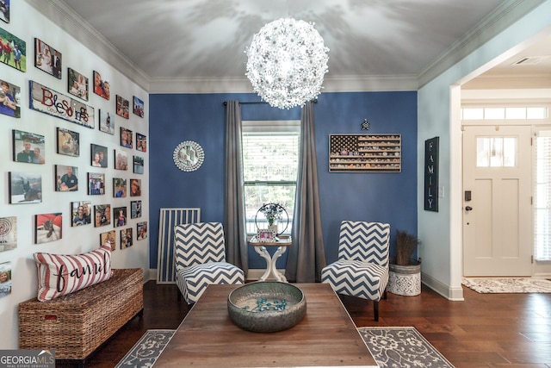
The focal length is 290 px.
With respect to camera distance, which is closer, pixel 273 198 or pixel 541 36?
pixel 541 36

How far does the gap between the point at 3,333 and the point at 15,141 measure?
1.27 metres

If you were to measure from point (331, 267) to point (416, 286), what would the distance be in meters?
1.17

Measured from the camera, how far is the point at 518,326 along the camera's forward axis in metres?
2.64

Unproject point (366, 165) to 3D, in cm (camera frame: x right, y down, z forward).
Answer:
(125, -25, 392)

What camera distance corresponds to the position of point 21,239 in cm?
200

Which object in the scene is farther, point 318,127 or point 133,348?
point 318,127

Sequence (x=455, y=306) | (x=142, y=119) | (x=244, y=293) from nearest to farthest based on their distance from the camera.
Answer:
(x=244, y=293) → (x=455, y=306) → (x=142, y=119)

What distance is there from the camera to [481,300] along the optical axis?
3.20 meters

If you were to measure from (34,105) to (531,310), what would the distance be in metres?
4.88

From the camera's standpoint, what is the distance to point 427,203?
3.68 metres

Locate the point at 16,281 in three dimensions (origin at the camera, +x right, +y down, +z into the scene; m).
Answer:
(-1.77, 0.67, 1.96)

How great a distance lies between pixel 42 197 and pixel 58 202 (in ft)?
0.54

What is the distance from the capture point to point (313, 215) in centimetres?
381

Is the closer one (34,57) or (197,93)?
(34,57)

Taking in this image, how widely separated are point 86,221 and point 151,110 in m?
1.92

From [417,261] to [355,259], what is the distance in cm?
80

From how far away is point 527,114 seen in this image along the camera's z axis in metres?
3.95

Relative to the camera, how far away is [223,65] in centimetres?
353

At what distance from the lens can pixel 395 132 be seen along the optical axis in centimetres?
396

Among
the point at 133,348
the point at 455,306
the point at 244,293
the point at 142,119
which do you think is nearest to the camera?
the point at 244,293

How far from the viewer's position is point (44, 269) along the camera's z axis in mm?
2070

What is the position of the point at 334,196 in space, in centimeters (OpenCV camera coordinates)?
(82, 17, 397)
